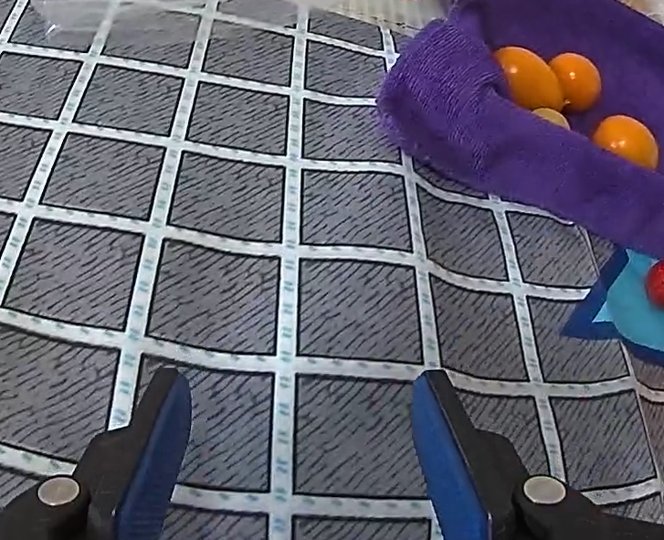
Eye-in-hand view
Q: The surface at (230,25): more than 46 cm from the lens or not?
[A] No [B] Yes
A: [A]
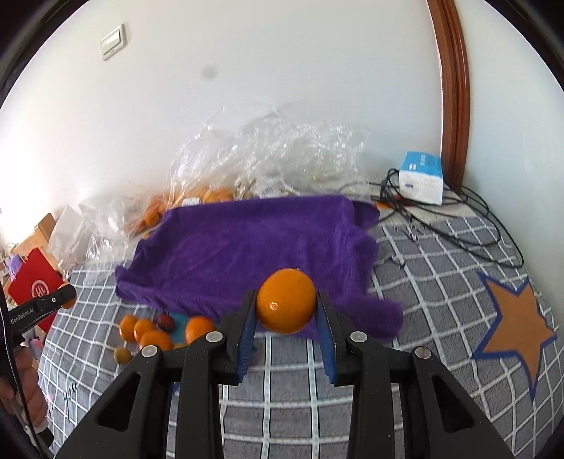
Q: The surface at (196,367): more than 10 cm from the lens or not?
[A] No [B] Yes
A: [A]
